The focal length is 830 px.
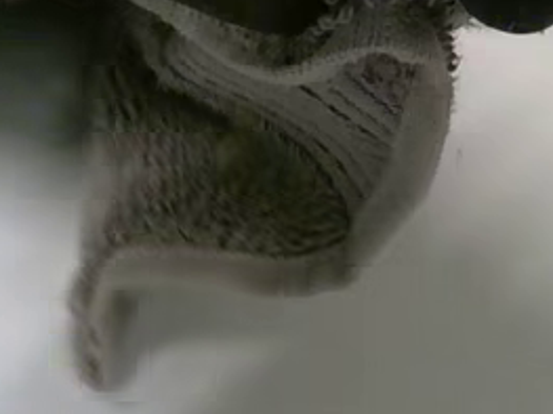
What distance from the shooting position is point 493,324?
7.30 inches

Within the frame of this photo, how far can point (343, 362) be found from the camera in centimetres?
17.0

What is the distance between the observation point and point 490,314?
7.40 inches

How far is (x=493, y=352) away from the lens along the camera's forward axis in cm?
18.0

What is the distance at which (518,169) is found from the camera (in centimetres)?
23.1
